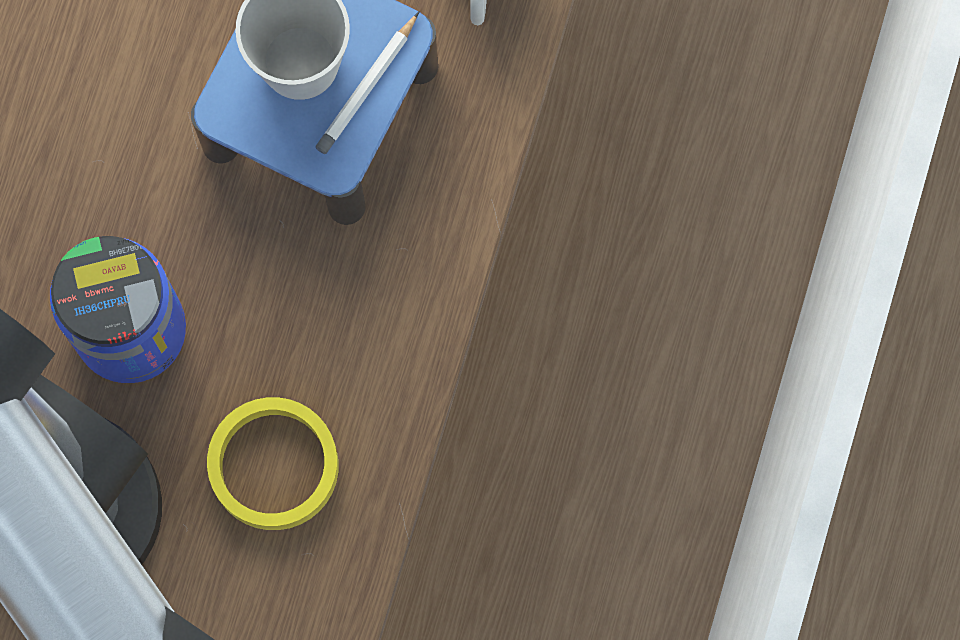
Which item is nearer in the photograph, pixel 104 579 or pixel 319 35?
pixel 104 579

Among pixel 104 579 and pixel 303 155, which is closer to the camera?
pixel 104 579

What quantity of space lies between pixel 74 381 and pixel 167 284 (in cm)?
15.7

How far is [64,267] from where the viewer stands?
219.0 centimetres

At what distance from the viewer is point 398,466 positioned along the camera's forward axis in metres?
2.310

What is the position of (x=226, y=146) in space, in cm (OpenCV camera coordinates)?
(-18.1, -12.4, 226.8)

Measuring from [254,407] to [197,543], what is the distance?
0.108 metres

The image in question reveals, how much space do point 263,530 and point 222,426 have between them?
0.082m

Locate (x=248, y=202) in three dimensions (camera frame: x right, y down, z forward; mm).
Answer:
(-172, -87, 2348)

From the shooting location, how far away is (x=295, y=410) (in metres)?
2.294

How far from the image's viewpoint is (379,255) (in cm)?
234.0

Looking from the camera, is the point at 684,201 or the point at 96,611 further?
the point at 684,201

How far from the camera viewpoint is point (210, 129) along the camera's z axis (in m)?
2.266

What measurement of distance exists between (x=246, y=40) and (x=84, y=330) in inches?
9.13

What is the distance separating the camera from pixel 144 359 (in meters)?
2.249

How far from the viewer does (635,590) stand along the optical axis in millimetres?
2950

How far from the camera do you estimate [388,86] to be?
7.452 ft
